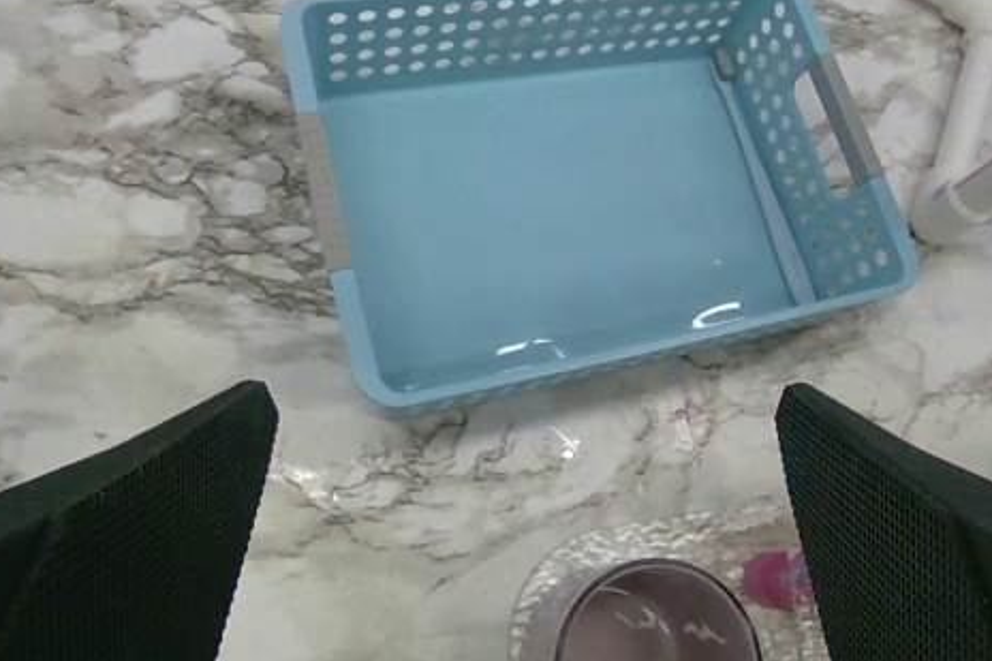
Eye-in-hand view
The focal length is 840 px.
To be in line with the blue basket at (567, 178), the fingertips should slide 1.0 cm right.
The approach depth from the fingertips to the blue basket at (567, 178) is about 29.6 cm.
